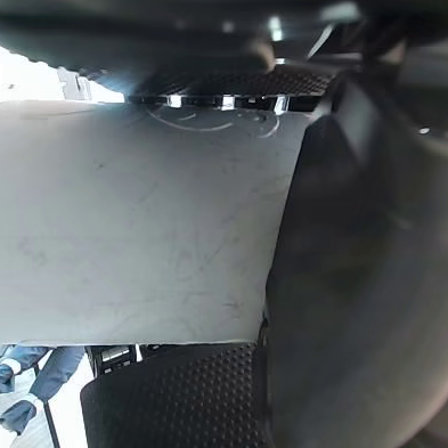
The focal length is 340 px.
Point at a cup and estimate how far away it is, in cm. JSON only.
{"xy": [112, 231], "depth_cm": 7.5}
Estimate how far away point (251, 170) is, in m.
0.08
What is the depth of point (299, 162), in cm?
6.3
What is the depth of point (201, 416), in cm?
10.3
